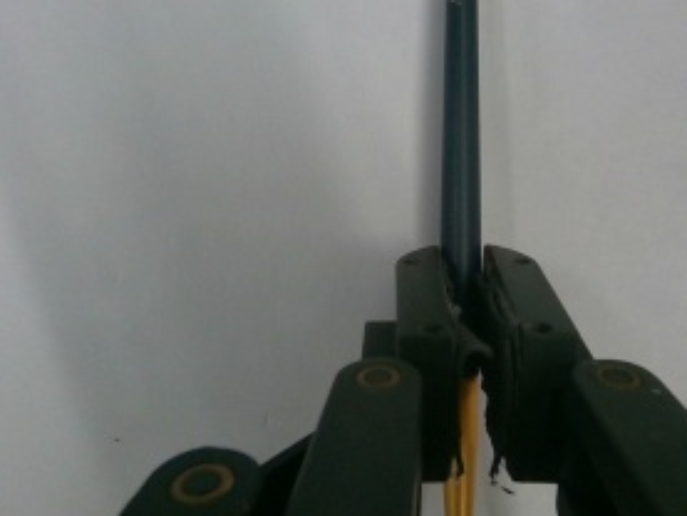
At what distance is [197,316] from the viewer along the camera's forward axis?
0.124 meters

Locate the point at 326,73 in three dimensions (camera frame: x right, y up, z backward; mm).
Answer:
(-3, 40, -119)

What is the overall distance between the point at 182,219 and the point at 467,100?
0.066m

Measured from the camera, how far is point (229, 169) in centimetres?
12.2

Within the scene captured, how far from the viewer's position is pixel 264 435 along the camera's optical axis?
0.405 ft

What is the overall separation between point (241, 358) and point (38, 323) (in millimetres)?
46

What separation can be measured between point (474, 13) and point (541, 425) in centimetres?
8.5

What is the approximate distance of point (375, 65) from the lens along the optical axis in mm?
118

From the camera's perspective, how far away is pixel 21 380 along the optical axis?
129mm

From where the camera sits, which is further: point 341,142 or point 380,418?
point 341,142

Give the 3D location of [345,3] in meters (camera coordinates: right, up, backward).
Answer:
(0.001, 0.055, -0.118)

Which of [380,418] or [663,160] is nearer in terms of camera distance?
[380,418]

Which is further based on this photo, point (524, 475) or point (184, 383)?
point (184, 383)

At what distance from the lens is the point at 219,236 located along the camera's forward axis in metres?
0.123

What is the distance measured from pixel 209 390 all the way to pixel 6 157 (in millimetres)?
67

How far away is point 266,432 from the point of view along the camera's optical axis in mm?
123

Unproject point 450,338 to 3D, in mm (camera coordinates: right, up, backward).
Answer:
(15, -11, -75)

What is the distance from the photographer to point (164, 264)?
0.124m

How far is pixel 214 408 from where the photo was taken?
125 mm

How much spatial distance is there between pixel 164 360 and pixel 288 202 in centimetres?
4.5

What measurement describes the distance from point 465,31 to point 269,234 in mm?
60
